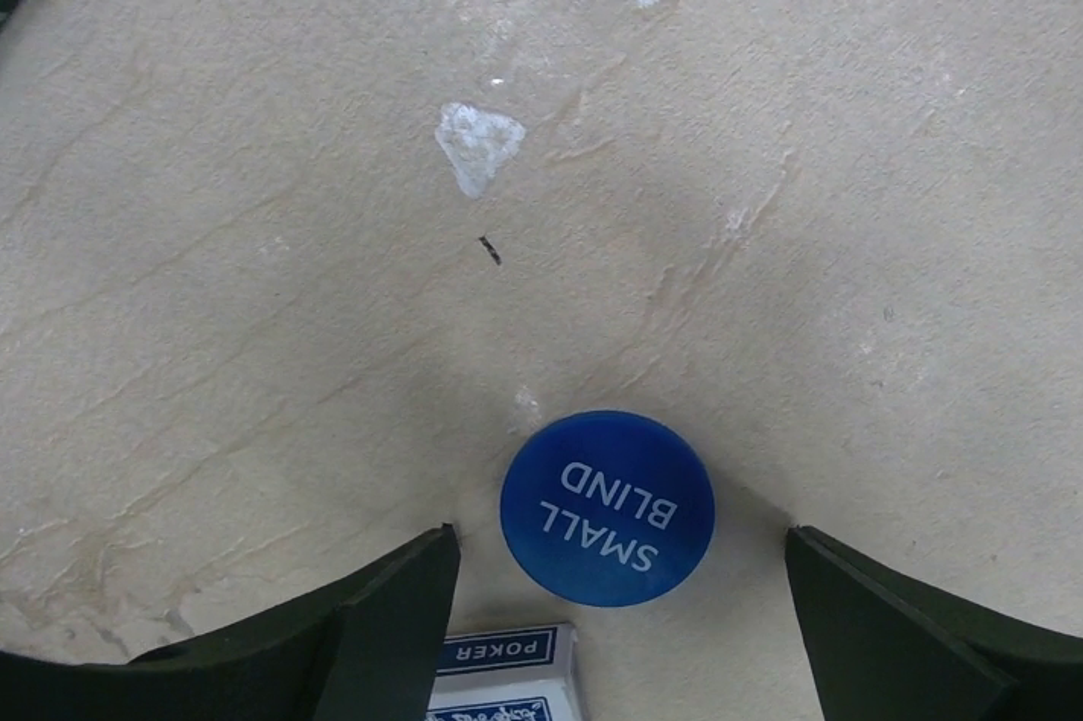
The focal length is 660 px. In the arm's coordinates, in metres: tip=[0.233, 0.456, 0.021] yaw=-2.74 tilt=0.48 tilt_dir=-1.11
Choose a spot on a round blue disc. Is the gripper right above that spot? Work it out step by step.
Round blue disc: at (604, 498)
Spot straight below the gripper: (622, 526)
Offset right in the image ≈ -0.004 m
Offset up in the image ≈ 0.007 m
Image right, in the arm's axes = (cos(yaw), sin(yaw)) = (cos(-2.74), sin(-2.74)) = (-0.920, -0.391)
Image up, in the arm's axes = (-sin(yaw), cos(yaw)) = (0.391, -0.920)
Move = offset right * image right + offset up * image up = -0.004 * (-0.920, -0.391) + 0.007 * (0.391, -0.920) = (0.006, -0.005) m
Target = tip + move = (0.233, 0.456) + (0.006, -0.005) = (0.239, 0.451) m
Distance to move = sqrt(0.006^2 + (-0.005)^2) = 0.008 m
Lined up (within 0.02 m)? 0.008 < 0.02, so yes
